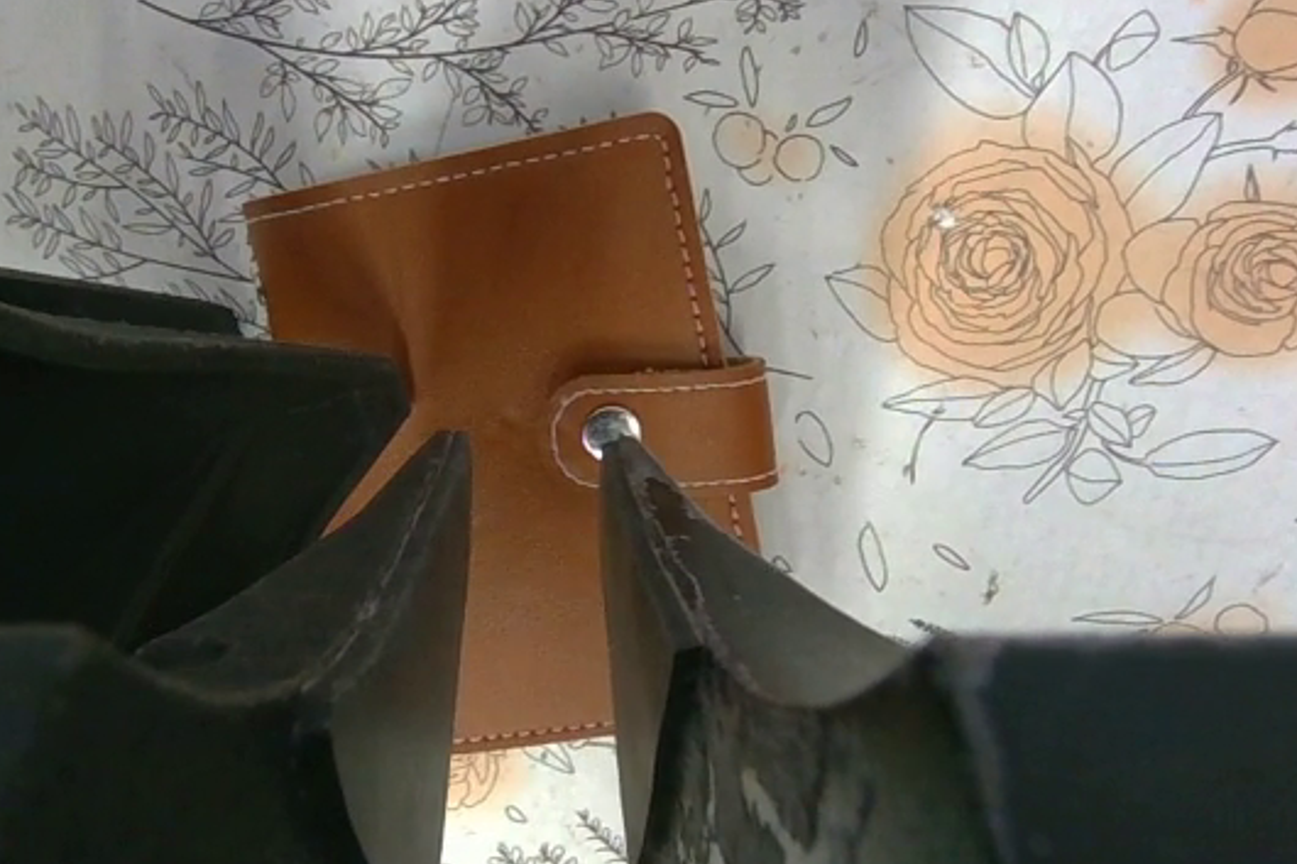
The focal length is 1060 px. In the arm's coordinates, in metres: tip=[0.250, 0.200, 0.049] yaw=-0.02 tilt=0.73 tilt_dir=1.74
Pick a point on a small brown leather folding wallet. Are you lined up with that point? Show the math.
Small brown leather folding wallet: pixel (495, 263)
Spot straight below the gripper: (560, 416)
Error right in the picture: about -0.011 m
Error up in the picture: about 0.025 m
Picture right, in the arm's axes = (cos(yaw), sin(yaw)) = (cos(-0.02), sin(-0.02)) = (1.000, -0.020)
Picture up, in the arm's axes = (-sin(yaw), cos(yaw)) = (0.020, 1.000)
Move = error right * picture right + error up * picture up = -0.011 * (1.000, -0.020) + 0.025 * (0.020, 1.000) = (-0.010, 0.025) m
New position = tip + move = (0.250, 0.200) + (-0.010, 0.025) = (0.240, 0.225) m
Distance to move = sqrt((-0.010)^2 + 0.025^2) = 0.027 m
Lined up (within 0.02 m)? 0.027 >= 0.02, so no
